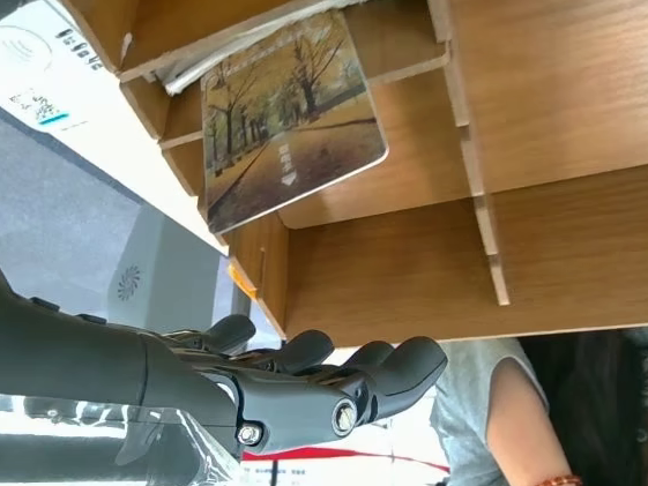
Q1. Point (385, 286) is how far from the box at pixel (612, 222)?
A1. ~0.088 metres

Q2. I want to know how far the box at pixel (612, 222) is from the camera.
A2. ~0.188 metres

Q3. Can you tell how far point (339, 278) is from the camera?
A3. ~0.223 metres

